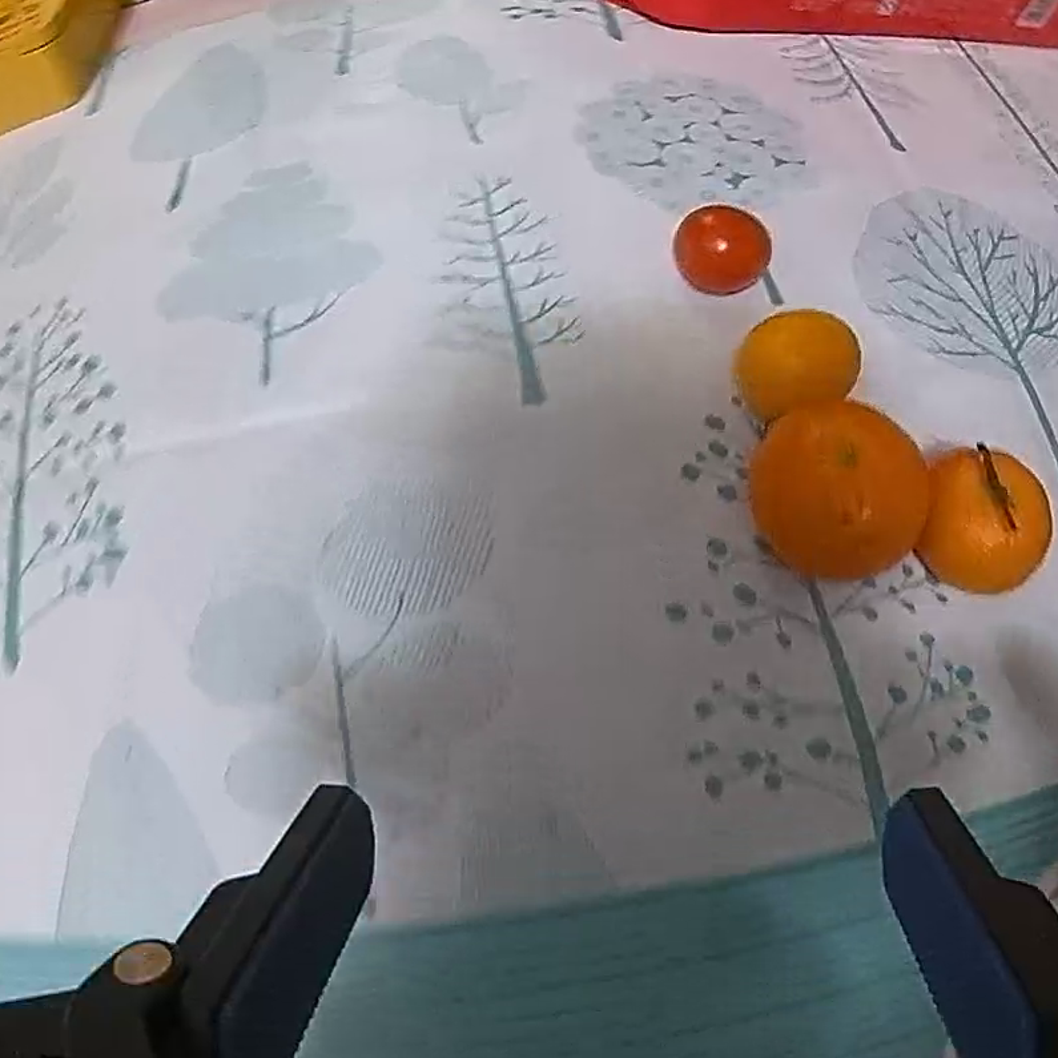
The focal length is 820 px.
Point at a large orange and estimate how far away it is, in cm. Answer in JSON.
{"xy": [833, 475], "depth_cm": 18.7}
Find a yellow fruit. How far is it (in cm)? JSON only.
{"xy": [796, 355], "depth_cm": 20.7}
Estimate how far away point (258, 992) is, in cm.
7.6
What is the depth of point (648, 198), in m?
0.257
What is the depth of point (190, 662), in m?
0.190
